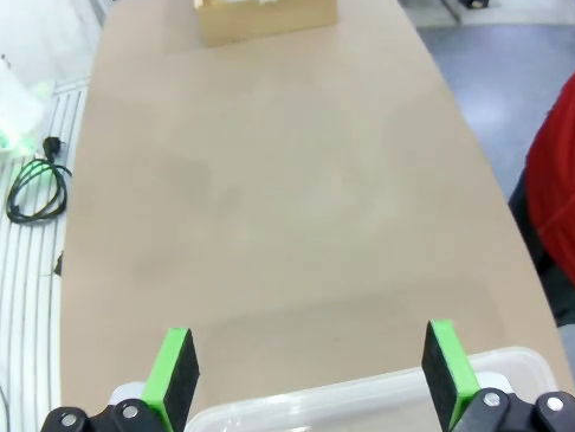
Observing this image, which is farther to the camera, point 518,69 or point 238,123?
point 518,69

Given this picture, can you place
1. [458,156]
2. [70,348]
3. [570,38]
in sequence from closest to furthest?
[70,348], [458,156], [570,38]

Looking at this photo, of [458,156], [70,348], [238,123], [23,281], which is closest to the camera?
[70,348]

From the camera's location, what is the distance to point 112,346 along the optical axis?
0.47 meters

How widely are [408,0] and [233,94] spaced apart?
2.06 metres

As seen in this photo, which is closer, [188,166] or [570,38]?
[188,166]

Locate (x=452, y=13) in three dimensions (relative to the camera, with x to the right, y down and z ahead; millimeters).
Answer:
(933, -1156, 2151)

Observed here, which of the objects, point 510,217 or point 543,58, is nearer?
point 510,217

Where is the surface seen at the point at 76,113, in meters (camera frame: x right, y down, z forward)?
(-0.473, -0.228, 0.868)

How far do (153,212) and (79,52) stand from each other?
5.668 ft

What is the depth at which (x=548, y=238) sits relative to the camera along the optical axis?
0.61 metres

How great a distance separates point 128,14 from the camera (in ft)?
2.68

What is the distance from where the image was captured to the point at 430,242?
50.0 centimetres

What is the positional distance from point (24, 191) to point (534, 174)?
38.09 inches

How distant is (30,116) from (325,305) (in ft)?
2.59

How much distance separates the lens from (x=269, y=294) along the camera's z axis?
1.598ft

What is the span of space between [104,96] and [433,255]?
0.59 meters

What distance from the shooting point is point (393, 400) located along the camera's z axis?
39.5 centimetres

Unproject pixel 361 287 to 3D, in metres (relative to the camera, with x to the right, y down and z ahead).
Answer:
(0.084, 0.081, 0.481)

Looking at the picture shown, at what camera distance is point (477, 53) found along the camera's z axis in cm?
197.1

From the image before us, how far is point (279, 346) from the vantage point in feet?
1.50

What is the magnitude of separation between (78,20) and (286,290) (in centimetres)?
184.4

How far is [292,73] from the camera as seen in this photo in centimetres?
66.4
